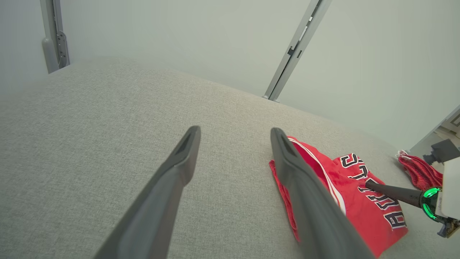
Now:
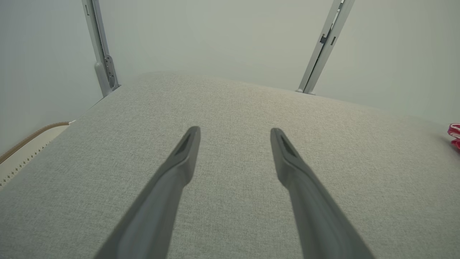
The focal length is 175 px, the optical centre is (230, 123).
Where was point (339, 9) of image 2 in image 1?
[307, 26]
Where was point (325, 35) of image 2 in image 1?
[292, 47]
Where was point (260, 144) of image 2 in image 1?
[214, 144]
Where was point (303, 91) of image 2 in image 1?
[269, 98]
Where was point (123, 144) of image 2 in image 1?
[53, 131]
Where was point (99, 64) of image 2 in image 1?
[48, 40]
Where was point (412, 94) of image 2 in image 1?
[361, 111]
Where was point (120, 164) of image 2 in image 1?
[44, 153]
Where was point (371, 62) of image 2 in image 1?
[330, 78]
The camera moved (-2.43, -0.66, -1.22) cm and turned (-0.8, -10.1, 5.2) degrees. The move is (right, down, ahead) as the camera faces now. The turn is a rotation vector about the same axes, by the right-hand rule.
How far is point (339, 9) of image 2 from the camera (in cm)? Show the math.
In image 1: (307, 26)
Lens distortion: small
With the camera's turn undone = (307, 26) rotated by (0.8, 10.1, -5.2) degrees = (338, 4)
Disparity in y = 4 - 9 = -5 px, too small to triangulate
Depth ~ 67.8 cm
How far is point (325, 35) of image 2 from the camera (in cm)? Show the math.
In image 1: (292, 47)
Lens distortion: small
With the camera's turn undone = (292, 47) rotated by (0.8, 10.1, -5.2) degrees = (322, 31)
Disparity in y = 31 - 35 = -4 px, too small to triangulate
Depth ~ 73.1 cm
